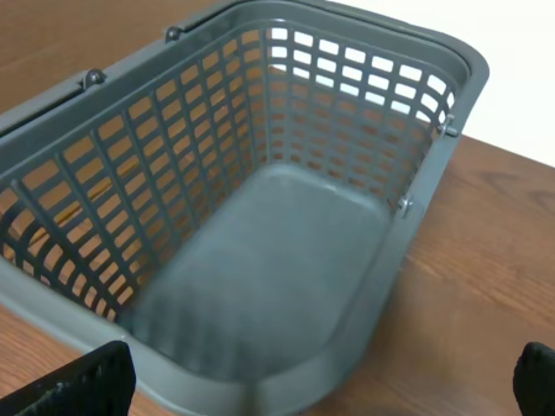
1. I need to know whether the grey basket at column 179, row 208 is less than 90 centimeters from the hand's fingertips. Format: JSON
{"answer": true}
